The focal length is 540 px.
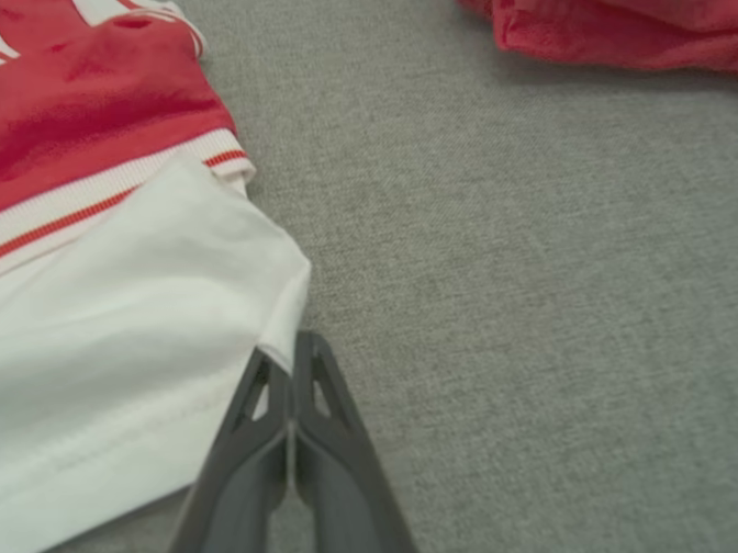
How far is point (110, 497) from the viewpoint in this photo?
96mm

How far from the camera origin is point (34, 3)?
199 mm

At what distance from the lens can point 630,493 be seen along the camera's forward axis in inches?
4.46

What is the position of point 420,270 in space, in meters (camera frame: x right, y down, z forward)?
(0.012, -0.001, 0.138)

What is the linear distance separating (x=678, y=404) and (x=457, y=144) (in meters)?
0.087

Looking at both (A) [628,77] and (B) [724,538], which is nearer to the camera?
(B) [724,538]

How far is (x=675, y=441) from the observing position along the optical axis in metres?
0.120

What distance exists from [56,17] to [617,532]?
0.239 meters

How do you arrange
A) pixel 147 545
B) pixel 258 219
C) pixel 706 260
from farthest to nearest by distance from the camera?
1. pixel 706 260
2. pixel 258 219
3. pixel 147 545

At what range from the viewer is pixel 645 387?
126mm

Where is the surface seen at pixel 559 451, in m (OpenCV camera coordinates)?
(0.038, 0.036, 0.116)

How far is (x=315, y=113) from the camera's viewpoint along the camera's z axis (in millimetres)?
171

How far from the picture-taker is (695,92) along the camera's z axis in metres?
0.191

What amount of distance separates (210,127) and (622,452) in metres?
0.124

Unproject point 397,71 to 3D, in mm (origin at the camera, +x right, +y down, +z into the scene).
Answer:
(9, -67, 186)

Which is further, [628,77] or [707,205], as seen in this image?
[628,77]

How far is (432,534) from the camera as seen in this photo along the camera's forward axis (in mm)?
104

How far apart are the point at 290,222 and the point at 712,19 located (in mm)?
134

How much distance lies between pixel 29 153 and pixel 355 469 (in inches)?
4.89

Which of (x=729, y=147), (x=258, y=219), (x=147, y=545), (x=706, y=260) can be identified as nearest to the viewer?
(x=147, y=545)

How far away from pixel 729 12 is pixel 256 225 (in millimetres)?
151

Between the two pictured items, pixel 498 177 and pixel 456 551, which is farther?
pixel 498 177

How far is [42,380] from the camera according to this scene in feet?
0.308
